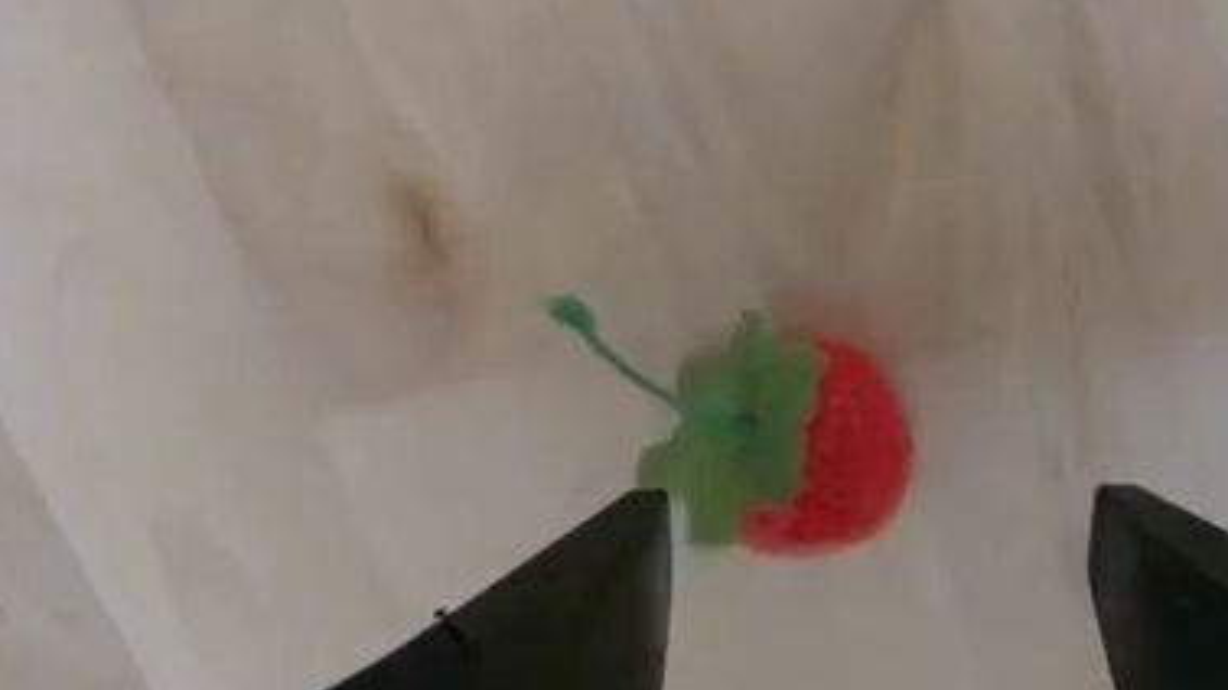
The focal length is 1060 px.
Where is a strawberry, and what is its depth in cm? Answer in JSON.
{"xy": [783, 457], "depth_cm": 13.2}
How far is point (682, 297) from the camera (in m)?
0.133
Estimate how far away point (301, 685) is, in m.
0.162
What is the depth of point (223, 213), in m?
0.135
